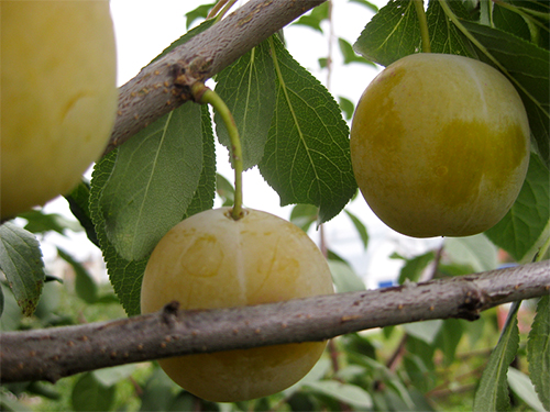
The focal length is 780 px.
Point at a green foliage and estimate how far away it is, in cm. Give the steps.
Position in the image: (307, 141)
Edge pixels: (274, 37), (325, 220)
Apparent size = sqrt((325 - 274)^2 + (220 - 37)^2) = 190 px
Real size: about 5.6 cm
Distance = focal length * real size / apparent size = 780 * 5.6 / 190 = 23.0 cm
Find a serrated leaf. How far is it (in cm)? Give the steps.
Position in the image: (136, 268)
Edge pixels: (110, 279), (209, 117)
Apparent size = sqrt((209 - 110)^2 + (279 - 117)^2) = 190 px
Real size: about 5.0 cm
Distance = focal length * real size / apparent size = 780 * 5.0 / 190 = 20.5 cm
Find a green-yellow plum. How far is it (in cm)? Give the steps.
Position in the image: (235, 280)
Edge pixels: (224, 208), (249, 399)
Apparent size = sqrt((249 - 224)^2 + (399 - 208)^2) = 193 px
Real size: about 4.1 cm
Distance = focal length * real size / apparent size = 780 * 4.1 / 193 = 16.6 cm
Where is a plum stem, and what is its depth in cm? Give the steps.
Position in the image: (233, 138)
Edge pixels: (204, 84), (242, 215)
Apparent size = sqrt((242 - 204)^2 + (215 - 84)^2) = 136 px
Real size: about 2.9 cm
Distance = focal length * real size / apparent size = 780 * 2.9 / 136 = 16.6 cm
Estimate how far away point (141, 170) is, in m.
0.189
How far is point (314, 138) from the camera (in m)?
0.233
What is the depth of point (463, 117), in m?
0.184
